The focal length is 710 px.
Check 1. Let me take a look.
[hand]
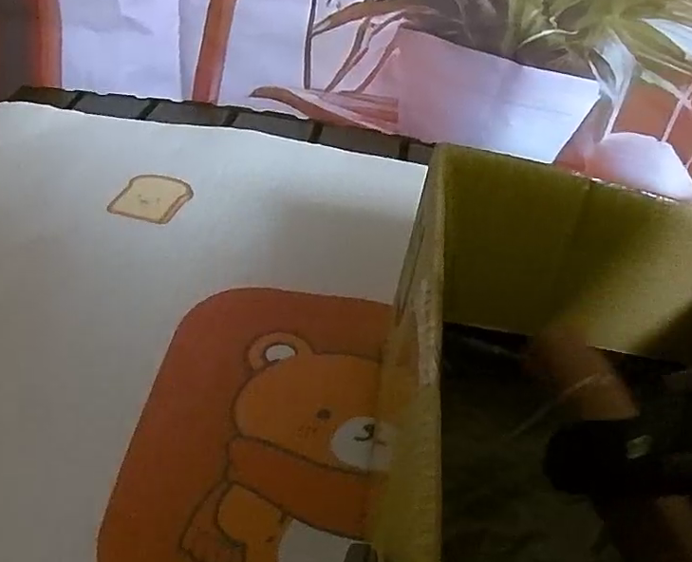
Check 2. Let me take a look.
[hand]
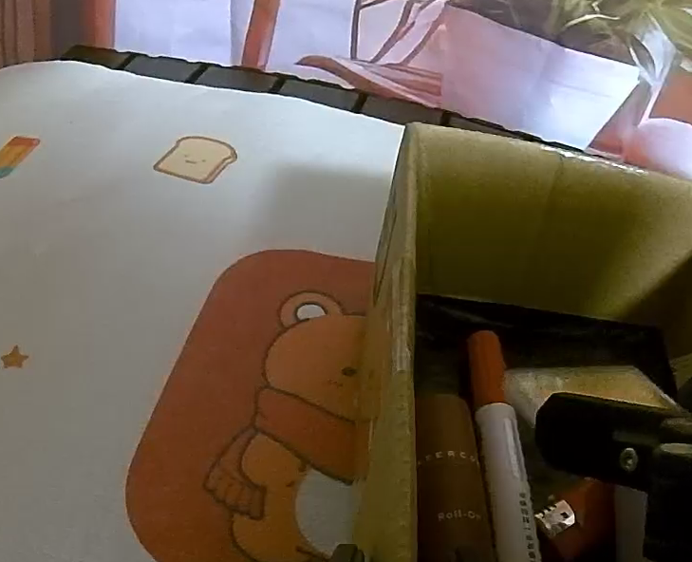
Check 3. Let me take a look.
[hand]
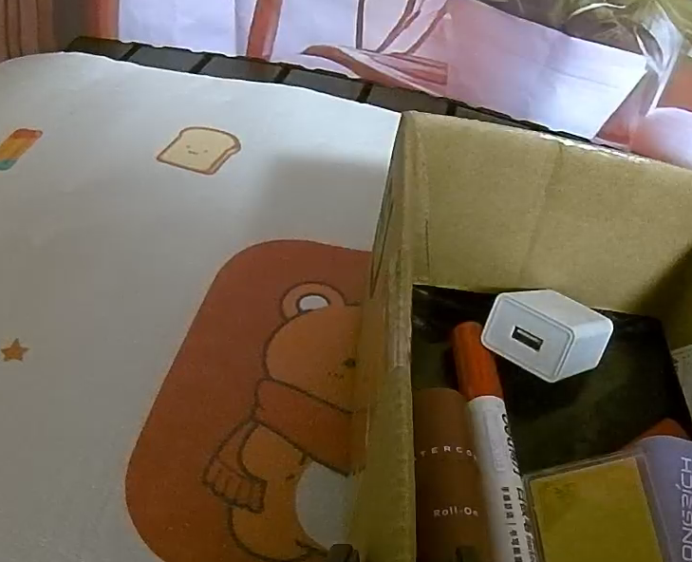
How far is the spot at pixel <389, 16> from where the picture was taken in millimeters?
approx. 485 millimetres
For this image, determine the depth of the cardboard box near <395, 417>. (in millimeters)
approx. 152 millimetres
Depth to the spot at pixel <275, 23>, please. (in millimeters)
approx. 512 millimetres
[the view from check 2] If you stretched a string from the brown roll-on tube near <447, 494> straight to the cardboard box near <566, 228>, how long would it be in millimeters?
approx. 128 millimetres
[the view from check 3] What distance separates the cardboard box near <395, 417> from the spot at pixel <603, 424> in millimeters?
approx. 147 millimetres
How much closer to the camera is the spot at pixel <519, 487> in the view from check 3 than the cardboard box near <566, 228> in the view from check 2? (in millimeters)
61 millimetres
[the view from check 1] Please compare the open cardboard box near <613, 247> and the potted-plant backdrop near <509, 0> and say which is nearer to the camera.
the open cardboard box
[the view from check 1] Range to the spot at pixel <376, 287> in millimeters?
approx. 352 millimetres
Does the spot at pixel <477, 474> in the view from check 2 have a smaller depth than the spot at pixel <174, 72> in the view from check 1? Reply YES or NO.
YES
